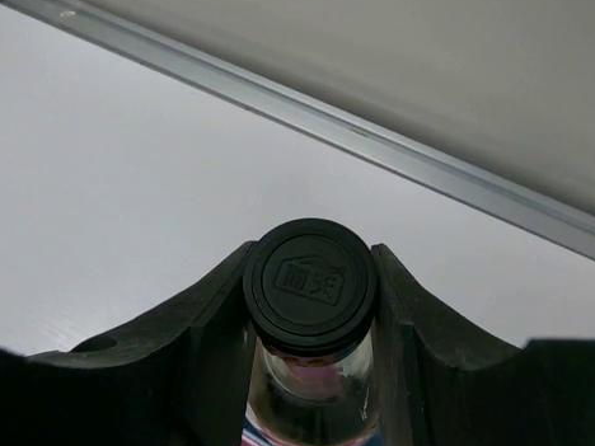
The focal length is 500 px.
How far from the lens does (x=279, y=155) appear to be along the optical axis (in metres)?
0.460

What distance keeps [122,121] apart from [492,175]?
1.160 ft

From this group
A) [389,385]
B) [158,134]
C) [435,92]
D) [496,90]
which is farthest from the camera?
[158,134]

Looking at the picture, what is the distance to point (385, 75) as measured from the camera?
1.394 ft

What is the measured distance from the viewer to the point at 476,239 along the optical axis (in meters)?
0.411

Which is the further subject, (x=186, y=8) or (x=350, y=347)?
(x=186, y=8)

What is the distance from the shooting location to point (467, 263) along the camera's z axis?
40.3cm

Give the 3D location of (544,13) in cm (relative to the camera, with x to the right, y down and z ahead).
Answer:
(15.6, -13.2, 29.5)

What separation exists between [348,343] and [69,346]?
1.130ft

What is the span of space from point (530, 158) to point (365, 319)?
1.196 feet

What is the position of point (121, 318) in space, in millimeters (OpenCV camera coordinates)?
(-136, 73, 401)

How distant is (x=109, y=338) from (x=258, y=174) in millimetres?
374

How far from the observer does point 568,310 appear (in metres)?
0.380

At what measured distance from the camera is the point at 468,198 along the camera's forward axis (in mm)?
432

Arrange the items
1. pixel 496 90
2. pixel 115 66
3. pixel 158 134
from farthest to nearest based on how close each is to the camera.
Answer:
pixel 115 66 > pixel 158 134 > pixel 496 90

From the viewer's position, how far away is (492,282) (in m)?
0.394

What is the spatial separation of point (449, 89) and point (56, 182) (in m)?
0.354

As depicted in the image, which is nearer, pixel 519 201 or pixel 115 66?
pixel 519 201

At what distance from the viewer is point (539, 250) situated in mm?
403

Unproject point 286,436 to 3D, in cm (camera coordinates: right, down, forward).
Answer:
(-0.3, 6.9, 16.7)

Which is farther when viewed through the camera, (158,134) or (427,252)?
(158,134)

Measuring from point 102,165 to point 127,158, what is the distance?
0.92 inches

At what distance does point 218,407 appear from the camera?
0.319 feet
